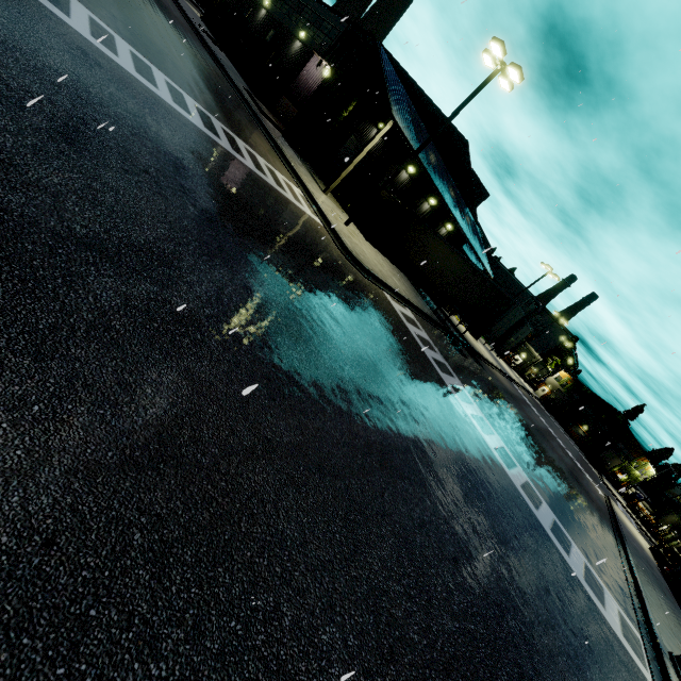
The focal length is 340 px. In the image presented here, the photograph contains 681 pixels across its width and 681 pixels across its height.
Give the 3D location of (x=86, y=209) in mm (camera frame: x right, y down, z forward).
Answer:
(-3124, -1618, 4191)

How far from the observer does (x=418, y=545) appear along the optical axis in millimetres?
4891

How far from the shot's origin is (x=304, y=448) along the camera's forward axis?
438 centimetres

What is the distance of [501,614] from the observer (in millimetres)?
5379

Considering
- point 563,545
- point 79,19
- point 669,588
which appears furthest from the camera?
point 669,588

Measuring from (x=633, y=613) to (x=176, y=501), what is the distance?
17.2 metres

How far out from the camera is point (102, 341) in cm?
319

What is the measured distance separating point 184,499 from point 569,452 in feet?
154

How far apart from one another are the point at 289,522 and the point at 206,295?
128 inches

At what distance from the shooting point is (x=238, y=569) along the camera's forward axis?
9.11 feet

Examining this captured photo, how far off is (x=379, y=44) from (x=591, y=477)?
154 feet

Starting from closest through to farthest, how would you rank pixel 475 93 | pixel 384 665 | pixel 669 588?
pixel 384 665 → pixel 475 93 → pixel 669 588

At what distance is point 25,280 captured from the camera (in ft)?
9.83

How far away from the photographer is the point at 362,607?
3.46 metres

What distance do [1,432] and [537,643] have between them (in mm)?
7833

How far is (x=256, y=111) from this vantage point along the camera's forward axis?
21.8m

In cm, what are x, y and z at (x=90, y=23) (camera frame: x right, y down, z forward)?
(-653, -829, 891)

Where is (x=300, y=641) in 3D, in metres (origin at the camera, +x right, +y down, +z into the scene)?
(-0.33, 2.45, 2.78)

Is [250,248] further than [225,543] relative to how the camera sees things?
Yes

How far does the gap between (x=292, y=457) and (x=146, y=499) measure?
1.76 m

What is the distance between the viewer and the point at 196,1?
180 feet

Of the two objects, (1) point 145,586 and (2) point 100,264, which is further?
(2) point 100,264

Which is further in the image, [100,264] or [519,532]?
[519,532]
